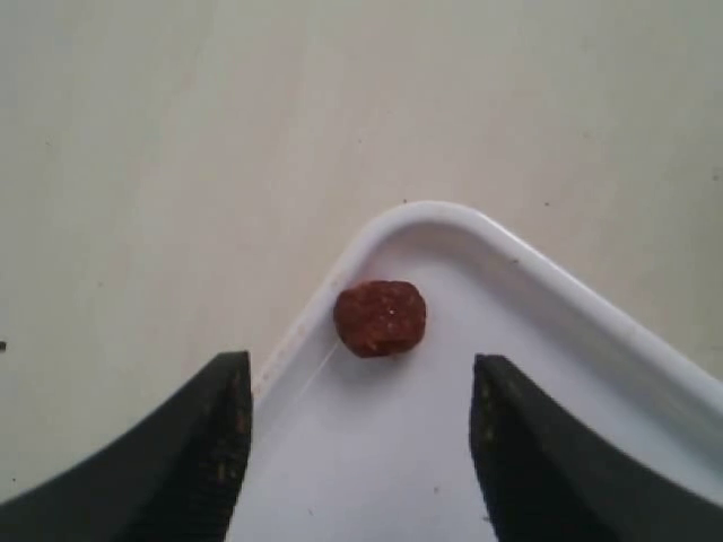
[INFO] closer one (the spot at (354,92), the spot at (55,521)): The spot at (55,521).
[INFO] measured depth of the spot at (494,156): 6.6 in.
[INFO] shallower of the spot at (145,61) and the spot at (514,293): The spot at (514,293).
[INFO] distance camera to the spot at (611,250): 6.1 in.
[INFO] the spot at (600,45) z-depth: 6.2 in.
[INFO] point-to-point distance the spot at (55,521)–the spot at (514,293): 5.2 in.
